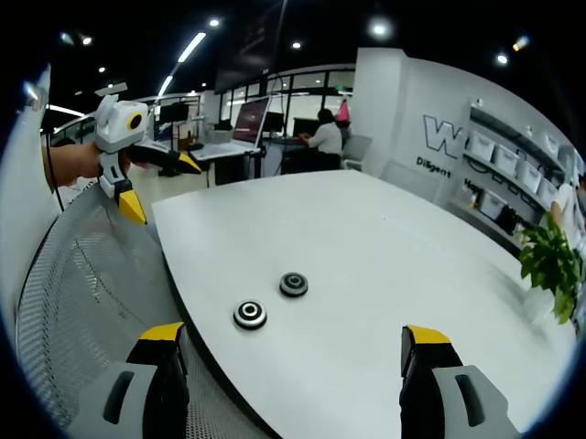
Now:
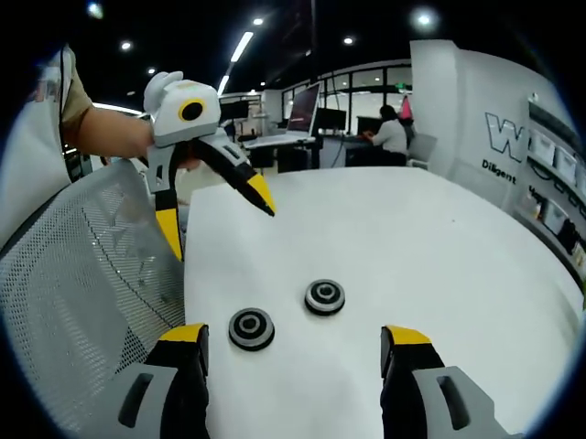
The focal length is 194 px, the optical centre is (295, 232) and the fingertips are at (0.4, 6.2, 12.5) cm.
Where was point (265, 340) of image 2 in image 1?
[262, 320]
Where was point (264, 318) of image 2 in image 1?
[259, 305]
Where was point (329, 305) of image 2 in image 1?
[298, 289]
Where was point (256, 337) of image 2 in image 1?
[255, 318]
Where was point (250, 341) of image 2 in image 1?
[251, 322]
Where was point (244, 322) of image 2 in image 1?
[245, 308]
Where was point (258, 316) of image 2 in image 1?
[255, 304]
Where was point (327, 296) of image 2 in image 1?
[296, 284]
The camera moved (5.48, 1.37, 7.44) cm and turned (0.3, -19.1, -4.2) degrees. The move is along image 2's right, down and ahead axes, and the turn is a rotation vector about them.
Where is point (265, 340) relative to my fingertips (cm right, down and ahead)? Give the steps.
Match in image 1: (262, 320)
Lens distortion: significant, but it mostly cancels in the depth
Without the rotation = (262, 320) rotated by (-0.3, 19.1, 4.2) degrees = (321, 320)
Disparity in x = 321 - 265 = 56 px
Pixels from centre = 321 - 295 = 26 px
Depth = (focal length × move right - pixels from centre × move ahead) / disparity = (194 × 5.48 - 26 × 7.44) / 56 = (1063.12 - 193.44) / 56 = 869.68 / 56 = 15.5 cm
Right of the camera ≈ -2.6 cm
Down from the camera ≈ 9.8 cm
Offset = (right, down, depth) - fingertips = (-2.6, 9.8, 15.5) - (0.4, 6.2, 12.5) = (-3.0, 3.6, 3.0) cm
If I closed now, would that point be between the fingertips? no
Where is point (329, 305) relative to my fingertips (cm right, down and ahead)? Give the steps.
Match in image 1: (298, 289)
Lens distortion: small
Without the rotation = (298, 289) rotated by (-0.3, 19.1, 4.2) degrees = (361, 296)
Disparity in x = 361 - 329 = 32 px
Pixels from centre = 361 - 295 = 66 px
Depth = (focal length × move right - pixels from centre × move ahead) / disparity = (194 × 5.48 - 66 × 7.44) / 32 = (1063.12 - 491.04) / 32 = 572.08 / 32 = 17.9 cm
Right of the camera ≈ 3.3 cm
Down from the camera ≈ 7.0 cm
Offset = (right, down, depth) - fingertips = (3.3, 7.0, 17.9) - (0.4, 6.2, 12.5) = (2.9, 0.8, 5.4) cm
If I closed now, would that point be between the fingertips? no
